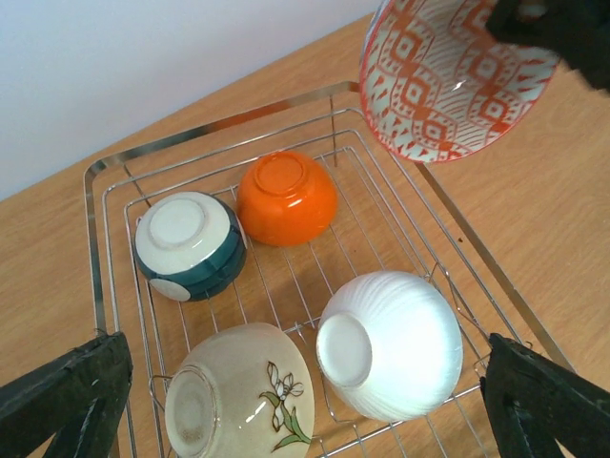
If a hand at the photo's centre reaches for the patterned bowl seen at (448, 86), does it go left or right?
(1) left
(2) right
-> 2
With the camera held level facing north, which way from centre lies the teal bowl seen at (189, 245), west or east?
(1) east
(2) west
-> 2
